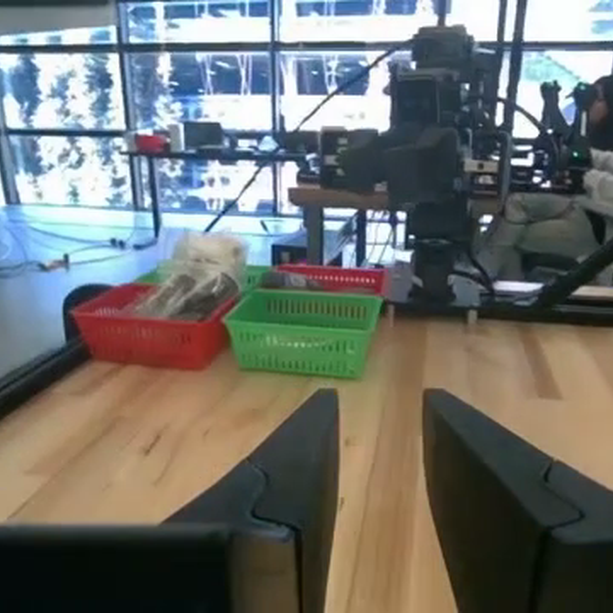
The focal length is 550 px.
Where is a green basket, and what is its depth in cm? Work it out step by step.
Pixel: (302, 332)
Edges: (228, 327), (370, 338)
Span in pixels = √((370 − 228)² + (338 − 327)²) = 142 px
True span ≈ 14.2 cm
Depth = focal length × true span / span in pixels = 550 × 14.2 / 142 = 55.0 cm
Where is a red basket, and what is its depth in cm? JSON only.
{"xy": [126, 339], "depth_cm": 57.0}
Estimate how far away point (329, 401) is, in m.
0.098
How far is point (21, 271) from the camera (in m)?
3.988
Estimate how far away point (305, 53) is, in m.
4.266
